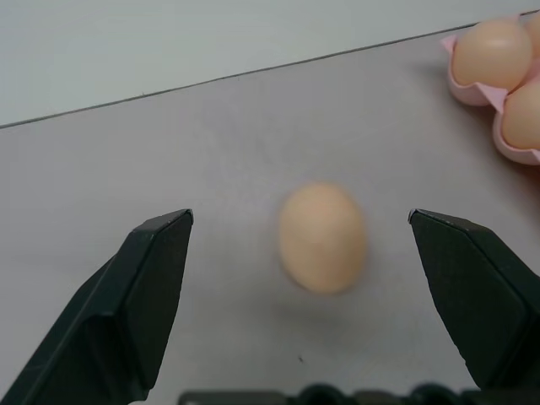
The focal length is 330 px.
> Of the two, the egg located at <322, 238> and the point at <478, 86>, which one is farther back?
point at <478, 86>
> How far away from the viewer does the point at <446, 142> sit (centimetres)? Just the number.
20.4
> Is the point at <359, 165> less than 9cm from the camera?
No.
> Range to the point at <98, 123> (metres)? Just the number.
0.205
